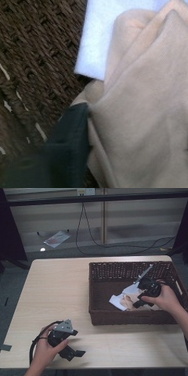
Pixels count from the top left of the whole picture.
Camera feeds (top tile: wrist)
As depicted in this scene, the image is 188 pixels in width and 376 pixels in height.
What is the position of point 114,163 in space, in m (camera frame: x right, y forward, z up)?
(0.009, 0.095, -0.029)

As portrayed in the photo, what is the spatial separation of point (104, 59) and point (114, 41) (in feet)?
0.041

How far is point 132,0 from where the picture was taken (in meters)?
0.155

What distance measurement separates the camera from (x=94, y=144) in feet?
0.321

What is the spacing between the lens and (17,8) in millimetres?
185

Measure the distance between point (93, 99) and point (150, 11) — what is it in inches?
2.59

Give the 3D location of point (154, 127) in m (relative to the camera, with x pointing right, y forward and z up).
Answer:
(0.025, 0.095, -0.014)

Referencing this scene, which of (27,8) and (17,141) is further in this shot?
(27,8)

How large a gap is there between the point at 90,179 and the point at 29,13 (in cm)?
12.7

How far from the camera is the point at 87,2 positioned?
6.47 inches

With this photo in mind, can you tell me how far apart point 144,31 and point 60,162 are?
90 mm

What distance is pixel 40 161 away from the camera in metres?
0.069

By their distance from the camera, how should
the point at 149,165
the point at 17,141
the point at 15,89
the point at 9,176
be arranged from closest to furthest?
1. the point at 9,176
2. the point at 149,165
3. the point at 17,141
4. the point at 15,89

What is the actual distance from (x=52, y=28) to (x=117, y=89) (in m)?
0.099

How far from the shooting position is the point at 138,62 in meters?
0.098

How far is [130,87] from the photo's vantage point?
9.7 centimetres

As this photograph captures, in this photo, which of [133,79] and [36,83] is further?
[36,83]

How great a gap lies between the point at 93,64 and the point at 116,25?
2.8 cm

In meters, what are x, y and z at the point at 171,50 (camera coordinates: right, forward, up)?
(0.032, 0.097, 0.018)

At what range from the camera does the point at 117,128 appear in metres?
0.095

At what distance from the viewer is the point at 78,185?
7.5 centimetres

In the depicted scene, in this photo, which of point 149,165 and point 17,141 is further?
point 17,141

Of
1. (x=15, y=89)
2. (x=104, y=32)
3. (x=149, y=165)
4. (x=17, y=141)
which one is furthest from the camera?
(x=15, y=89)
